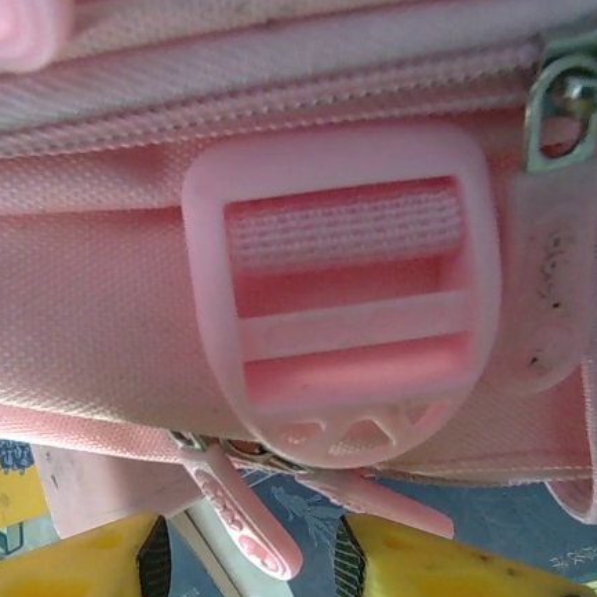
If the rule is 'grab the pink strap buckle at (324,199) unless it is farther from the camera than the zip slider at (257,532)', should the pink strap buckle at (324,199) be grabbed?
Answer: yes
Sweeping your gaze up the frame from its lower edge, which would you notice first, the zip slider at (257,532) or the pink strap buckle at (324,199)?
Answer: the zip slider
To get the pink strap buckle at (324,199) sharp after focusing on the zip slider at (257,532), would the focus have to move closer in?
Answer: yes
